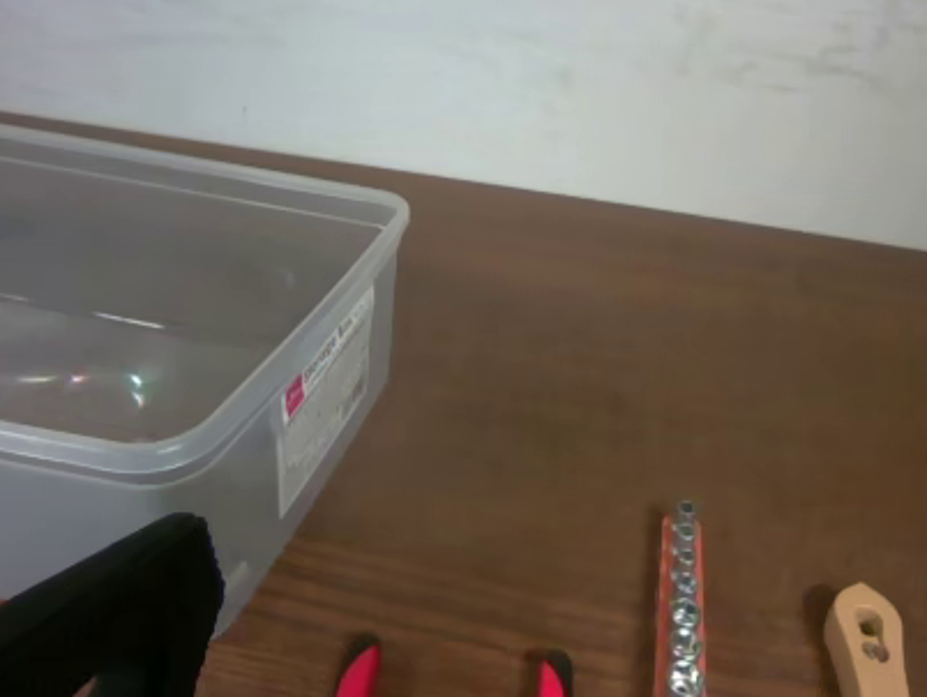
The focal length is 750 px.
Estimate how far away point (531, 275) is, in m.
0.509
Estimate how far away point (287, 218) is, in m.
0.353
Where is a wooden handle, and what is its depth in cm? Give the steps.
Location: (865, 626)
Endpoints: (827, 645), (903, 638)
Span in pixels = √((903 - 827)² + (645 - 638)²) = 76 px
Actual span ≈ 2.7 cm
Depth = focal length × actual span / span in pixels = 750 × 2.7 / 76 = 26.6 cm
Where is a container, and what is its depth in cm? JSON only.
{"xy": [116, 303], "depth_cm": 40.4}
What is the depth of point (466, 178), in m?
0.639
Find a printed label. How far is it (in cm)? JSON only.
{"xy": [321, 395], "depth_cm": 27.8}
